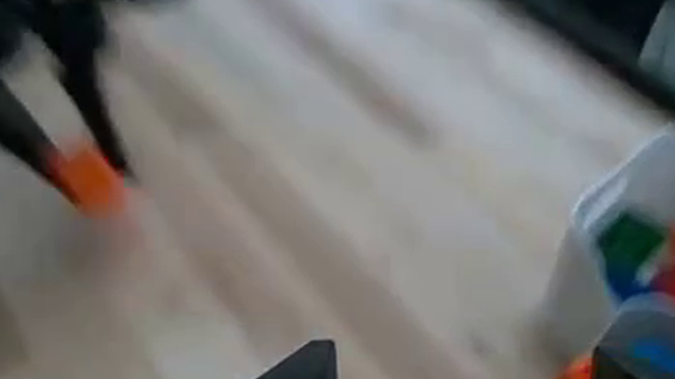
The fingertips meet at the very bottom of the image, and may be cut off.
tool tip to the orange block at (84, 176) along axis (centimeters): 22.7
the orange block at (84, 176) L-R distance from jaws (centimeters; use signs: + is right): -18.3
